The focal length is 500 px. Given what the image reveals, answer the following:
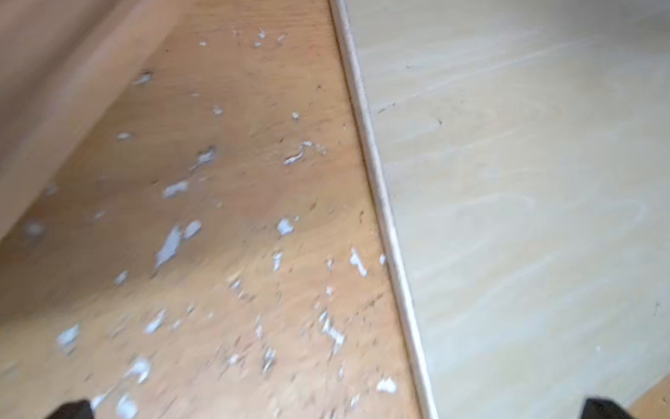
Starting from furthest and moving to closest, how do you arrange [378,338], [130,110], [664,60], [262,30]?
1. [664,60]
2. [378,338]
3. [262,30]
4. [130,110]

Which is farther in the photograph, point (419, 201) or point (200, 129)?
point (419, 201)

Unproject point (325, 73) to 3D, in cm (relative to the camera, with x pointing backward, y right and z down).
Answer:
(-21.6, -0.4, -5.7)

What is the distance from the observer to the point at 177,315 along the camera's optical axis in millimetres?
188

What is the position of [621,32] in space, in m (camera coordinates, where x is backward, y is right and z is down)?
(-0.310, 0.181, -0.106)

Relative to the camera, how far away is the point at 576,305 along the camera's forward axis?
284 mm

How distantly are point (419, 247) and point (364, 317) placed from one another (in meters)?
0.039

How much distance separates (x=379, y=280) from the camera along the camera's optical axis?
0.753 feet

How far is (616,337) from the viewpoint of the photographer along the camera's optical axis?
0.987ft

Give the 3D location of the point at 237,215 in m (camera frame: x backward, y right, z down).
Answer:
(-0.198, -0.038, 0.001)

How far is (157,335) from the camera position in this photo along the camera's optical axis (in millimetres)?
184

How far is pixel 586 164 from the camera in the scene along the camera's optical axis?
29.1cm

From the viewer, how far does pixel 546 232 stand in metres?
0.274

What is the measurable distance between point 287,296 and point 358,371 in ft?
0.151

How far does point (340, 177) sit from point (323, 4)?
7.3 cm

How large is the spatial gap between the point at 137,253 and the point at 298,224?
0.209ft

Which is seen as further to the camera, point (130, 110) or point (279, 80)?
point (279, 80)

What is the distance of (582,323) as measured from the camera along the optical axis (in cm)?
28.6

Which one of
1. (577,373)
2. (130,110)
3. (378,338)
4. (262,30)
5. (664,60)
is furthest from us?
(664,60)

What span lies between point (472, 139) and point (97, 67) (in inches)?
6.95

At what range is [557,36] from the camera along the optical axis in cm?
28.2
